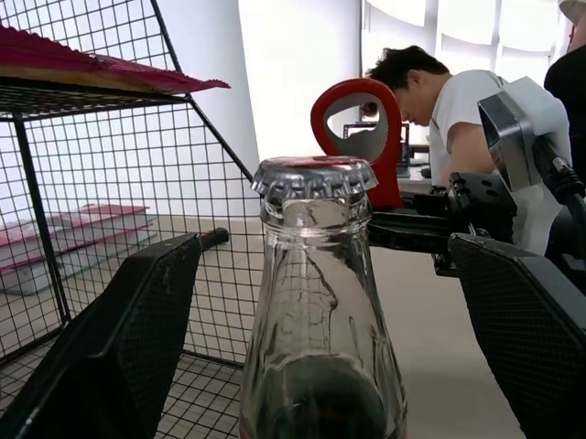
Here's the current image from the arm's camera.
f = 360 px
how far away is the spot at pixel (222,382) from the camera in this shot It's 26.9 centimetres away.
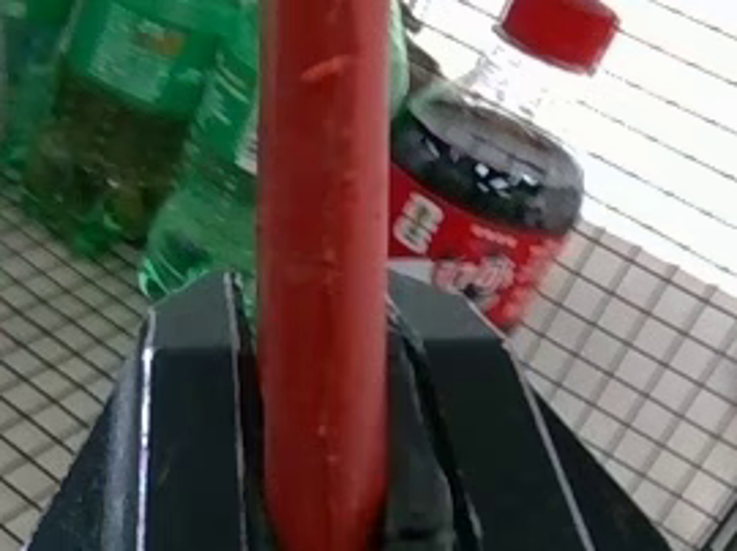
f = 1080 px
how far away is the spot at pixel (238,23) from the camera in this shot It's 34.7 centimetres away.
